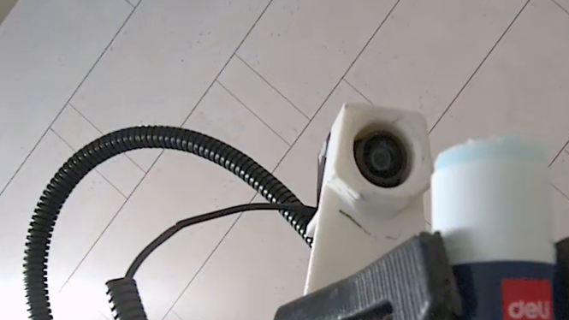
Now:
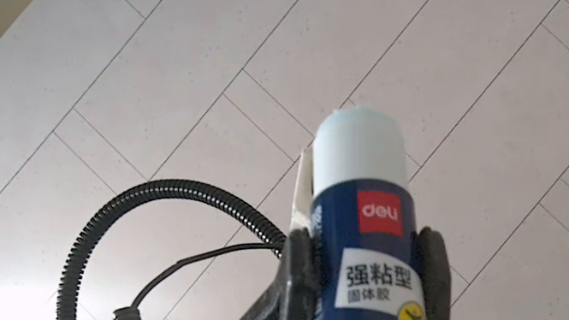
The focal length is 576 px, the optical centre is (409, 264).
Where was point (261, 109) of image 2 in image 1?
[255, 94]
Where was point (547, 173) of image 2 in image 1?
[549, 145]
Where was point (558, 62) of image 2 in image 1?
[558, 28]
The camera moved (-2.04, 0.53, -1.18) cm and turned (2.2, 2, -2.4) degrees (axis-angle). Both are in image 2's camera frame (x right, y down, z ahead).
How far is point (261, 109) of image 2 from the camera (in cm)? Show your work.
Same point in image 1: (255, 94)
Lens distortion: small, but non-square pixels can throw off triangulation
Estimated depth ≈ 70.7 cm
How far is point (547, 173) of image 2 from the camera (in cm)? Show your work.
Same point in image 1: (549, 145)
Lens distortion: small, but non-square pixels can throw off triangulation
Estimated depth ≈ 68.6 cm
